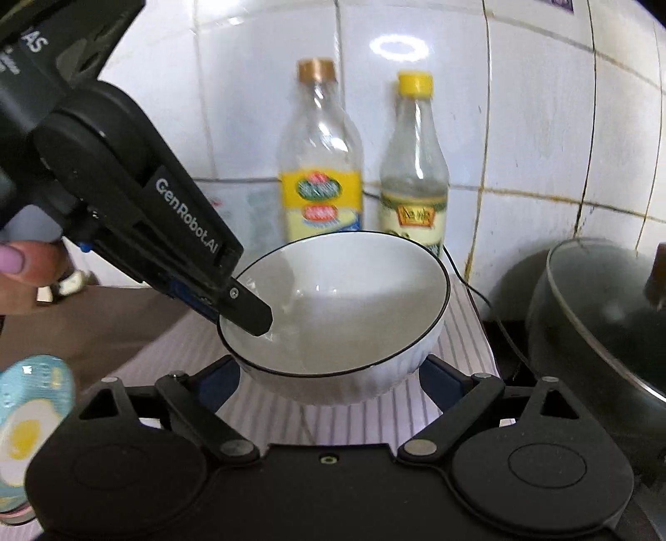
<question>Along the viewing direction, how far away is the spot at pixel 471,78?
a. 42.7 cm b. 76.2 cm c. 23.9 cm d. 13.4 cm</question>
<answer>c</answer>
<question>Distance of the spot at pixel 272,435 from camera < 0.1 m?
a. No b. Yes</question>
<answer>a</answer>
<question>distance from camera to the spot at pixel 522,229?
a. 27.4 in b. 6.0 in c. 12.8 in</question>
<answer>c</answer>
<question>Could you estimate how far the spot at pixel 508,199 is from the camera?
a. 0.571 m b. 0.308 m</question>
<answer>b</answer>
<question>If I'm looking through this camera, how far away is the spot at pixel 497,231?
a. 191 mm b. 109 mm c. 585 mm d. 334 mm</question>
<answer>d</answer>
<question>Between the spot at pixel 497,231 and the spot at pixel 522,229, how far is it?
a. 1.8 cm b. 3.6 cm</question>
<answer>b</answer>
